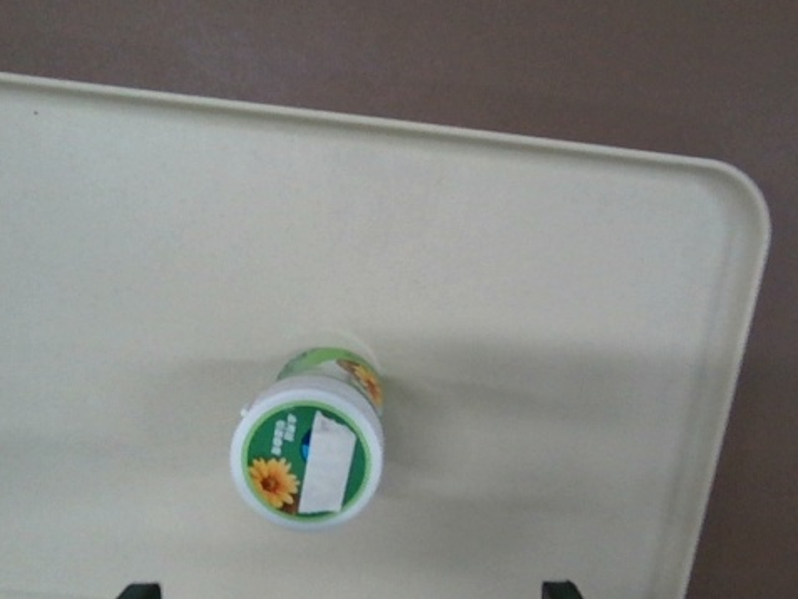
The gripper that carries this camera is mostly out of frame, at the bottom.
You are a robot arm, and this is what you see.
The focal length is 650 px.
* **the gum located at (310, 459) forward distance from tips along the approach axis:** 2.9 inches
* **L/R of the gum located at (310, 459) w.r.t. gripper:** left
